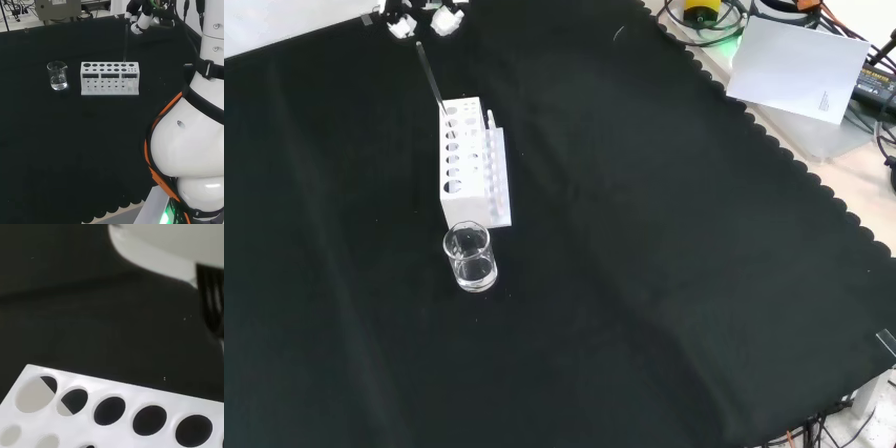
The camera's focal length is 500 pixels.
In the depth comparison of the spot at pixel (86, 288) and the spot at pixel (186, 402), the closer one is the spot at pixel (186, 402).
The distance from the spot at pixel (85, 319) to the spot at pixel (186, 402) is 9.4in.
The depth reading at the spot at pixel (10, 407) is 13.2in.
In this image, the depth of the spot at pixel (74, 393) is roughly 13.2in.
